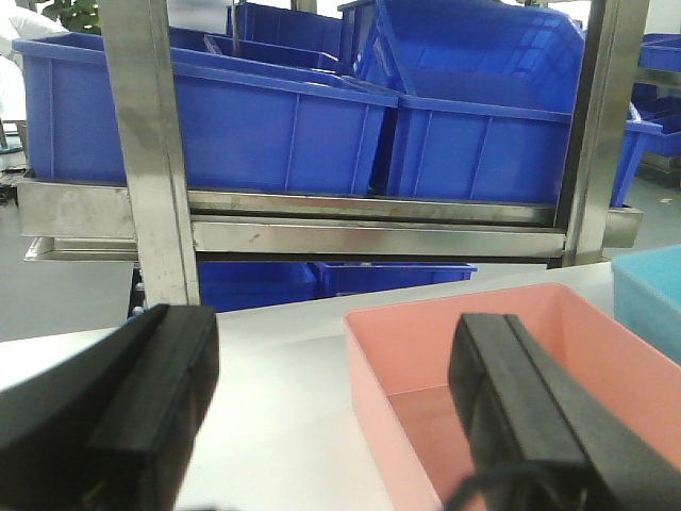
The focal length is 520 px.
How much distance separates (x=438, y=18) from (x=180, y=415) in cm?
105.1

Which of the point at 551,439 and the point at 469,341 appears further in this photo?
the point at 469,341

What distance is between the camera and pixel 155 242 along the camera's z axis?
60.6 cm

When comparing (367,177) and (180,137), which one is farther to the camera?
(367,177)

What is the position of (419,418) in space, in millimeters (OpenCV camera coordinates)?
(87, 178, 505)

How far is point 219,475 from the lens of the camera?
46.6 centimetres

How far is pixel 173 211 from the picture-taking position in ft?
1.969

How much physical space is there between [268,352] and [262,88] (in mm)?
329

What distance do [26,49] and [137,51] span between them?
6.27 inches

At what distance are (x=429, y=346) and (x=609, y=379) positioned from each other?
161 millimetres

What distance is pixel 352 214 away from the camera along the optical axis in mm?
751

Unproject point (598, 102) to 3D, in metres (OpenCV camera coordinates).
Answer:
(0.369, -0.176, 0.727)

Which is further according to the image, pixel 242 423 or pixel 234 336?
pixel 234 336

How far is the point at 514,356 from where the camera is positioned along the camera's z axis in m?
0.096

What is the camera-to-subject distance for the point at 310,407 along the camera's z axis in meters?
0.524

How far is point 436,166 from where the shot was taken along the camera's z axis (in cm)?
78.1

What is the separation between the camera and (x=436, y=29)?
1.020 metres
